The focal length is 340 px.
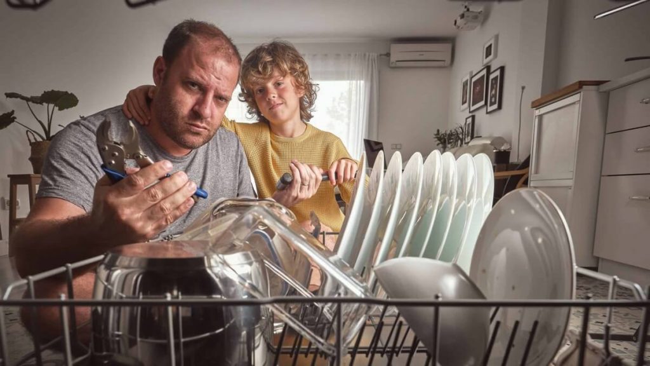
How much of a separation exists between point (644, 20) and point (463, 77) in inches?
104

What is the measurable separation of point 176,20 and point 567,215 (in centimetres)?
449

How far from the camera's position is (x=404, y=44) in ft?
15.1

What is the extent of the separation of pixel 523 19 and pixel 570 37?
51 cm

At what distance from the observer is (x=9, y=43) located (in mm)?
2201

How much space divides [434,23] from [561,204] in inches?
120

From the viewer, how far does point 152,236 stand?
1.14 feet

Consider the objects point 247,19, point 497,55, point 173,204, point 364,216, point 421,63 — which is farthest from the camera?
point 421,63

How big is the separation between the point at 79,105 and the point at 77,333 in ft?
11.3

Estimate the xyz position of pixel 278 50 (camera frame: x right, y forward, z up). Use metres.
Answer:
(-0.14, 1.03, 0.40)

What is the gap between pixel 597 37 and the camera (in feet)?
6.93

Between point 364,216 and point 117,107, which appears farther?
point 117,107

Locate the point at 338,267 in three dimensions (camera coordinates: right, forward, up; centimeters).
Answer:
(1, 23, -6)

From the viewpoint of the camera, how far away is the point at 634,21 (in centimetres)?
178

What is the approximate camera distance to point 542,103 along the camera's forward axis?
6.36 ft

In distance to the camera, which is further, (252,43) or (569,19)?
(252,43)

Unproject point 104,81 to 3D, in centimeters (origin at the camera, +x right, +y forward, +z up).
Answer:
(-211, 328, 97)

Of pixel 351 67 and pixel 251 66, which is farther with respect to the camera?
pixel 351 67

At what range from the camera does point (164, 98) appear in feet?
2.23

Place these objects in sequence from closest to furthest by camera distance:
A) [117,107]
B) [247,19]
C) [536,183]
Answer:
1. [117,107]
2. [536,183]
3. [247,19]

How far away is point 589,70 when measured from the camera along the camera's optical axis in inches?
86.9

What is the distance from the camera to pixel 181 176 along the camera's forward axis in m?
0.30

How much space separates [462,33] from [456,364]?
15.9ft
